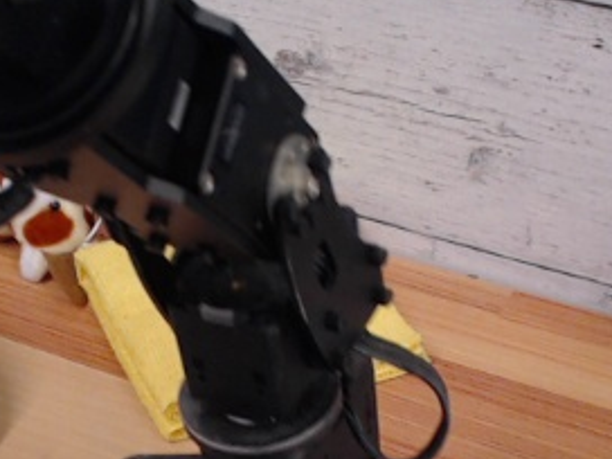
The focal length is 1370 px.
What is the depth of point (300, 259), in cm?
28.1
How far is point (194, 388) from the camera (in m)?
0.324
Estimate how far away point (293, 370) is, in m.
0.312
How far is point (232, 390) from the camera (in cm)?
31.8
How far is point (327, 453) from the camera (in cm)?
34.2
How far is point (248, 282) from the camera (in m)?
0.307
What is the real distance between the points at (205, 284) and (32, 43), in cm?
11.7
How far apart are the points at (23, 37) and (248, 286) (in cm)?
11.9
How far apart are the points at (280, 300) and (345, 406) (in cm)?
5.3
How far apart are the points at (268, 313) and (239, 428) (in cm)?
3.5
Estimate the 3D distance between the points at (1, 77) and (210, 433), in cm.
13.2
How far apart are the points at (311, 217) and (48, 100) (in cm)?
8.9
